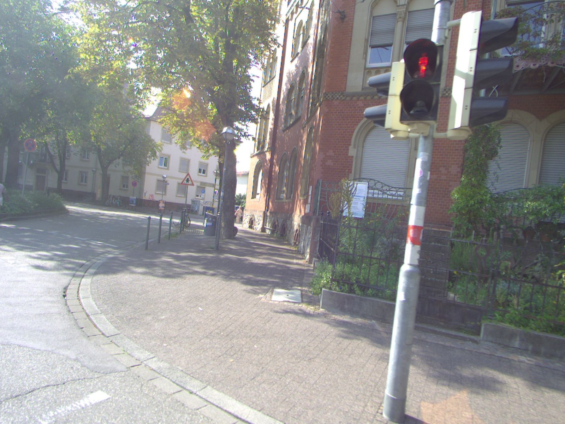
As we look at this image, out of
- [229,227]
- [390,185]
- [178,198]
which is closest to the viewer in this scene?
[390,185]

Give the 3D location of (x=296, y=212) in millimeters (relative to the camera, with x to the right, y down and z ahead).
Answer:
(609, 35, 15252)

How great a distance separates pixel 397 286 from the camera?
6103 mm

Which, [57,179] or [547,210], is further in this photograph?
[57,179]

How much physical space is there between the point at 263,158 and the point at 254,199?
2828 mm

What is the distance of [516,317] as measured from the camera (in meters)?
4.52

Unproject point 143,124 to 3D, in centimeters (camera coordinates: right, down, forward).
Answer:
(-1531, -928, 3843)

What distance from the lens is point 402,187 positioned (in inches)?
348

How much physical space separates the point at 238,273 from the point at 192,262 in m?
1.57

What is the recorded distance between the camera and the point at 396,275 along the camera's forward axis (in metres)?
6.78

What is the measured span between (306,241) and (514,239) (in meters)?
5.89

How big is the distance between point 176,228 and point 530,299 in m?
16.4

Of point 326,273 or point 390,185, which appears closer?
point 326,273

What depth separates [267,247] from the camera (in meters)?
12.9

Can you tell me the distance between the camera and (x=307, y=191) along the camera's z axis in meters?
14.6

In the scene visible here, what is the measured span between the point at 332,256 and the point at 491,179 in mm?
4356

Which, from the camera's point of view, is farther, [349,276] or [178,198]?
[178,198]

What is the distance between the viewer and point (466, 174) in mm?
8221

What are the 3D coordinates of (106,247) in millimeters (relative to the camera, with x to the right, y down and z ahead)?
(-4989, 962, 9795)

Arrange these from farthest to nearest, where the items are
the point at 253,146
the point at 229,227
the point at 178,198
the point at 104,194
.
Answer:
the point at 178,198
the point at 104,194
the point at 253,146
the point at 229,227

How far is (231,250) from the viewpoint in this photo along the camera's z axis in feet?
37.0

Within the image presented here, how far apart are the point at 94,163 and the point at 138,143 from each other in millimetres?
13308

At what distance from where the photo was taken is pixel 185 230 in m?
17.8
